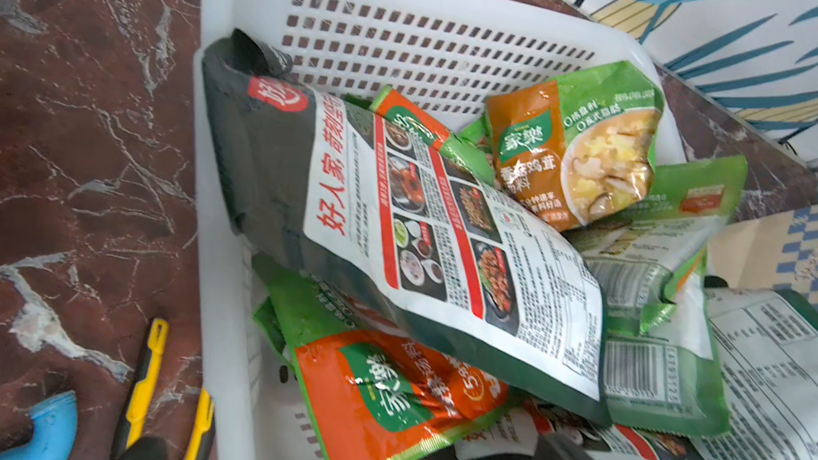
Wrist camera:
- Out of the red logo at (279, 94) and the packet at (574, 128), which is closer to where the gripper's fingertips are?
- The red logo.
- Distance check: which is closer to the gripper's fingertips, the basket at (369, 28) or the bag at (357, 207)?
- The bag.
